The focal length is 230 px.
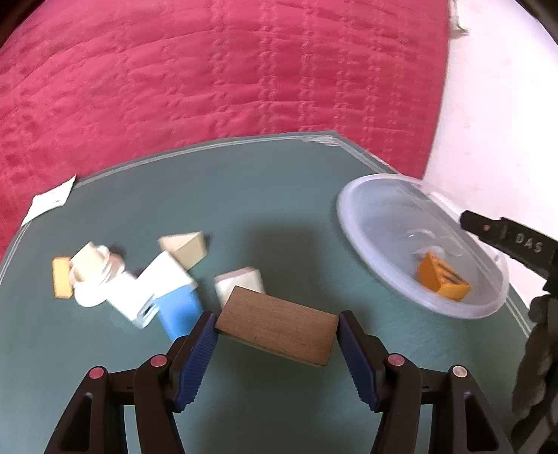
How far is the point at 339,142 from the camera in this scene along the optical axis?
1.616 ft

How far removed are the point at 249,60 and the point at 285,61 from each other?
0.083m

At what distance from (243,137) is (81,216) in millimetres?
365

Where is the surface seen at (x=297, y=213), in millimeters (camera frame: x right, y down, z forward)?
(22, -16, 273)

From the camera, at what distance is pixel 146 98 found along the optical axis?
1.210 ft

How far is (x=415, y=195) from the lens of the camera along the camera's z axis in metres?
0.304

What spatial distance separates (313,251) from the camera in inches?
8.84

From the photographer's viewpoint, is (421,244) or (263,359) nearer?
(263,359)

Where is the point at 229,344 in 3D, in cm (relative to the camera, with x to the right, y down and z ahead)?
(-3.6, 8.3, 14.8)

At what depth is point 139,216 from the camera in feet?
0.869

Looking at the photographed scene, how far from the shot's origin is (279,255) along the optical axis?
0.715 feet

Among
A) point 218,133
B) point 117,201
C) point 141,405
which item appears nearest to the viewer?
point 141,405

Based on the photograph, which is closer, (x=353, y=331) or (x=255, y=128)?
(x=353, y=331)

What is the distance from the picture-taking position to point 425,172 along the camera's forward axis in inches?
32.46

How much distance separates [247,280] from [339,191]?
0.211 m

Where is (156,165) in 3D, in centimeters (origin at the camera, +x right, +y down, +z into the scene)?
(-23.1, -12.3, 38.8)

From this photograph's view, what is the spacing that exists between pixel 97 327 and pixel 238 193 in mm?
231

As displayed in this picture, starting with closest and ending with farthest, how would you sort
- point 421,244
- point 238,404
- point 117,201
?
point 238,404
point 421,244
point 117,201

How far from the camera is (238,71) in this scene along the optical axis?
41.2 centimetres

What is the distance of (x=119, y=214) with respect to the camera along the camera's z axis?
0.269 meters

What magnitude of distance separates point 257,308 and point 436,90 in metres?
0.923

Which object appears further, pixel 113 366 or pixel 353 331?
pixel 113 366

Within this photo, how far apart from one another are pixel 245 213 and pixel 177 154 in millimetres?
266
